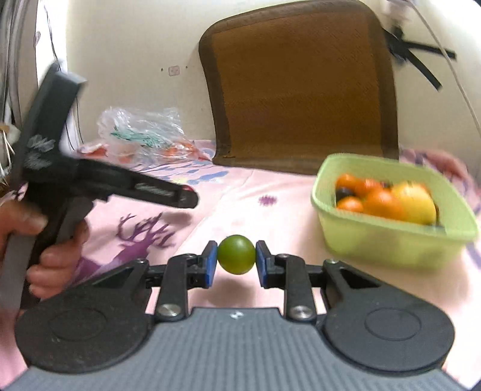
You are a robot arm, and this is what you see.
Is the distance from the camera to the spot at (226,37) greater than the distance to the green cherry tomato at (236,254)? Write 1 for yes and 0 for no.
1
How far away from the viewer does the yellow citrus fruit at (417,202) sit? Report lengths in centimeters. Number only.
15.4
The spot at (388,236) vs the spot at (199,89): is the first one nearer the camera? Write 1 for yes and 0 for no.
1
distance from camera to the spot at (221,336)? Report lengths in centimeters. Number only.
4.7
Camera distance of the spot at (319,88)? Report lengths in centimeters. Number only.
37.4
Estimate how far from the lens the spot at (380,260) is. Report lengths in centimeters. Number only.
16.4
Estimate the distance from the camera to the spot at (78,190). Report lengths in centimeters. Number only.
13.1
